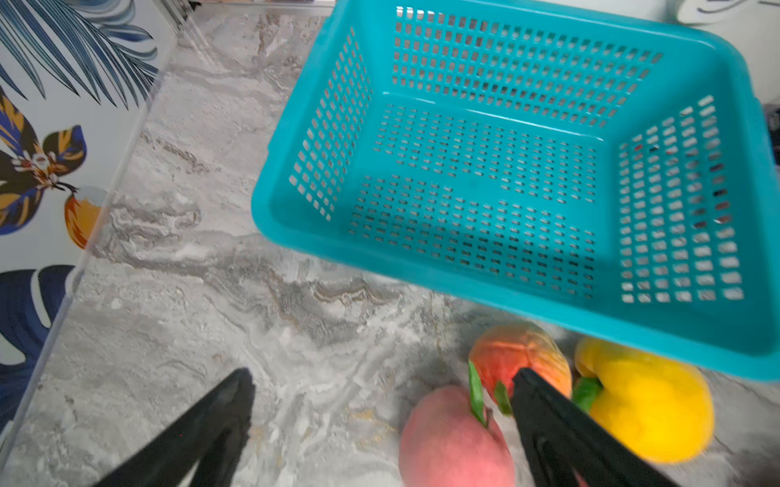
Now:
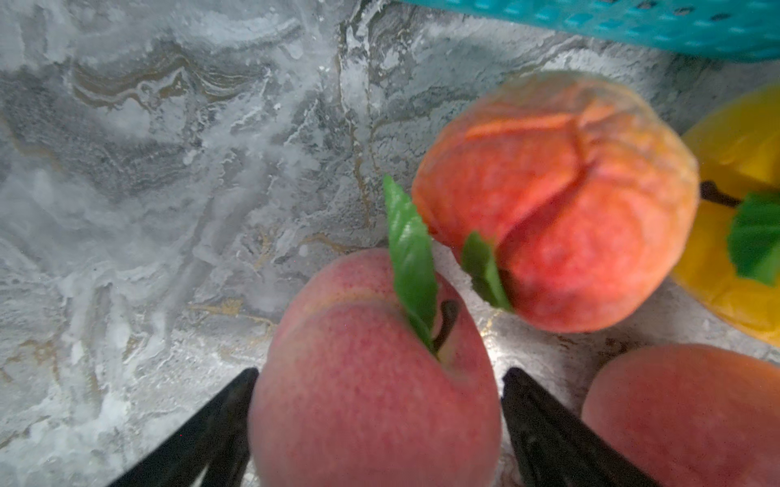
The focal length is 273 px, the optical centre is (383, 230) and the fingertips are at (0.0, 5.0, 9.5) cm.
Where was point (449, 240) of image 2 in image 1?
[489, 384]
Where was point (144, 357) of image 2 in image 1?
[312, 442]
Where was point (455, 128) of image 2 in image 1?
[487, 339]
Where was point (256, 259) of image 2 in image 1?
[384, 386]
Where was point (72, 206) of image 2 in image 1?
[297, 347]
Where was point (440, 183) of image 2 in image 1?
[484, 360]
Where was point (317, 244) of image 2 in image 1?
[417, 381]
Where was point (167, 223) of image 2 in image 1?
[343, 361]
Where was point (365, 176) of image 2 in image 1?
[441, 348]
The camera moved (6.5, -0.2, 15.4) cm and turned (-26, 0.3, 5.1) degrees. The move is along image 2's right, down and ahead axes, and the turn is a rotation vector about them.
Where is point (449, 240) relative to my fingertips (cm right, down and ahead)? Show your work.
Match in image 1: (489, 384)
Lens distortion: small, but non-square pixels can throw off triangulation
Depth by eye ≈ 7.9 cm
Right of the camera = (x - centre x) * depth / focal length = (449 - 383) * 7.9 / 273 = 1.9 cm
Down from the camera = (y - centre y) * depth / focal length = (240 - 230) * 7.9 / 273 = 0.3 cm
Offset = (right, down, depth) - fingertips = (1.9, 0.3, 7.9) - (0.0, 5.0, 9.5) = (1.9, -4.7, -1.6) cm
Would the fingertips close on that exact spot? no
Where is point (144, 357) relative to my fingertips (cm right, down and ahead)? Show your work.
Match in image 1: (312, 442)
Lens distortion: small
With the camera's turn undone = (312, 442) rotated by (26, -0.3, -5.1) degrees = (335, 292)
Shift in x = 335 - 144 = 191 px
Pixels from centre = 335 - 383 = -48 px
Depth = (focal length * move right - pixels from centre * move ahead) / shift = (273 * 6.5 - (-48) * 15.4) / 191 = (1774.5 - (-739.2)) / 191 = 2513.7 / 191 = 13.2 cm
Right of the camera ≈ -11.6 cm
Down from the camera ≈ 5.7 cm
Offset = (right, down, depth) - fingertips = (-11.6, 5.7, 13.2) - (0.0, 5.0, 9.5) = (-11.6, 0.7, 3.7) cm
Would the fingertips close on that exact spot? no
